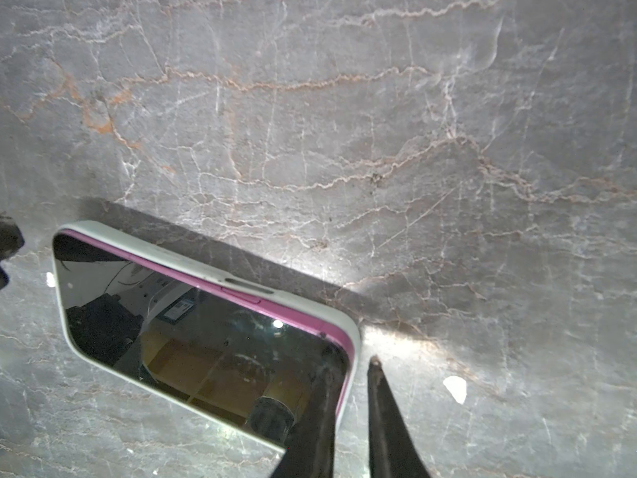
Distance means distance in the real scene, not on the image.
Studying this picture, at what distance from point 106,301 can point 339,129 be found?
13.8 cm

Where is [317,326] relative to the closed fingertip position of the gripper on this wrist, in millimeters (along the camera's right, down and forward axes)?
(-10, -15, 13)

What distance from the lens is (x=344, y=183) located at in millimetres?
107

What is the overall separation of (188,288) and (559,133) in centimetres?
15.7

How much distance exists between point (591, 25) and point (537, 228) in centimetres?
6.1

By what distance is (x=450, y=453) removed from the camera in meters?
0.120

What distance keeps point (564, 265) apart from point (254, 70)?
0.136m

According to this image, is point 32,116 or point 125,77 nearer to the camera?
point 125,77

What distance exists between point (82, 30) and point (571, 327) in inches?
9.10

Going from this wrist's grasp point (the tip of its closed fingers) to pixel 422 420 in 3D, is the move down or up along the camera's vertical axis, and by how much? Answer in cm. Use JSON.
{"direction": "down", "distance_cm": 3.0}

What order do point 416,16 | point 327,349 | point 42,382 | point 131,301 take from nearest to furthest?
point 416,16 < point 327,349 < point 131,301 < point 42,382

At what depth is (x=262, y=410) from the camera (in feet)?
0.442

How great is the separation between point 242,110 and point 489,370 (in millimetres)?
143

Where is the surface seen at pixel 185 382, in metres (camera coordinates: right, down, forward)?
(-0.065, 0.067, 0.146)

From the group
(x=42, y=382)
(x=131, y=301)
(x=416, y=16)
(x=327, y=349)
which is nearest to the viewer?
(x=416, y=16)

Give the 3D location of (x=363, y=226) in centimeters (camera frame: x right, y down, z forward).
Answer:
(1.9, -0.5, 10.9)

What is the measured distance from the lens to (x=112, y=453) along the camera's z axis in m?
0.194

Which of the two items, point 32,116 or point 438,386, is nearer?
point 438,386

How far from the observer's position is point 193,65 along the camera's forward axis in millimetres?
116

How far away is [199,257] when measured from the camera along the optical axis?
13.7cm

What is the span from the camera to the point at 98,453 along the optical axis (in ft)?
0.651

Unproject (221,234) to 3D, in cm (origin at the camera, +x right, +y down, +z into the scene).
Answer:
(-4.3, -0.2, 13.0)

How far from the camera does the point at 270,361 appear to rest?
0.419 ft

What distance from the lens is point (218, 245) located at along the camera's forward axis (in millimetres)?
132

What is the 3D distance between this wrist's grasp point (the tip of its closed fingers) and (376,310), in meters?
0.031

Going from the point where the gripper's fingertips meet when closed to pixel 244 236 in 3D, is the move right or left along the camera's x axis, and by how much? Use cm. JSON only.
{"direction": "left", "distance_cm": 4.3}
